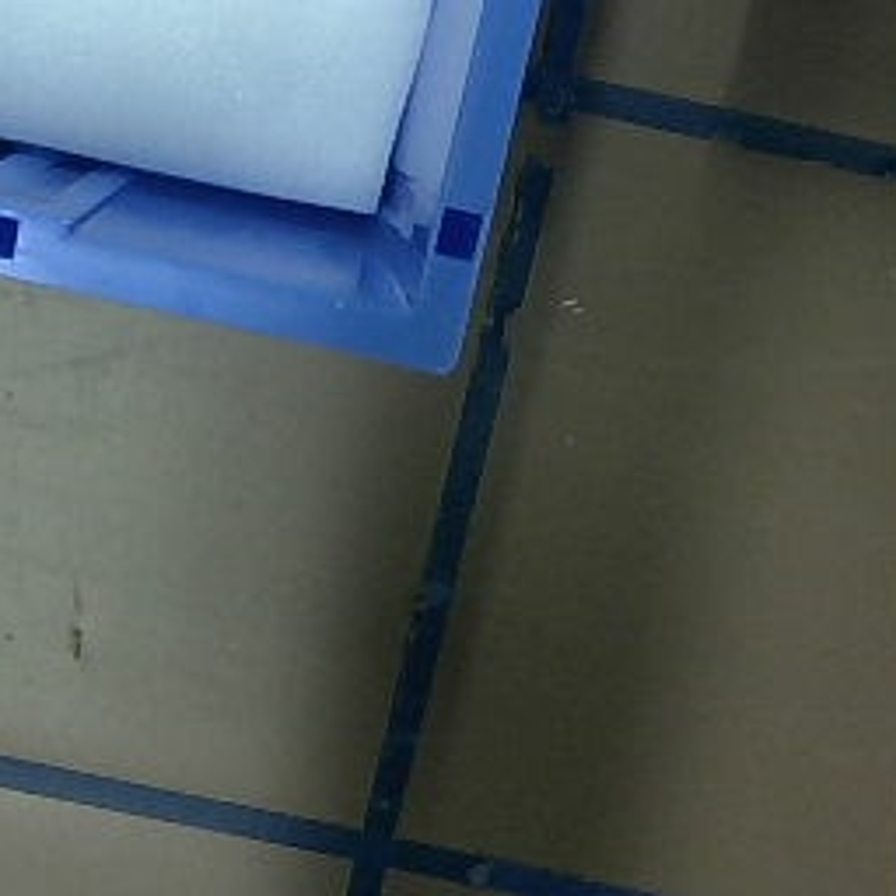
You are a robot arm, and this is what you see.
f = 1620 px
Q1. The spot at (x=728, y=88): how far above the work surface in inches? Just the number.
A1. 0.0

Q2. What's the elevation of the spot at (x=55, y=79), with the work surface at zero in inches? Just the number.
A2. 1.2

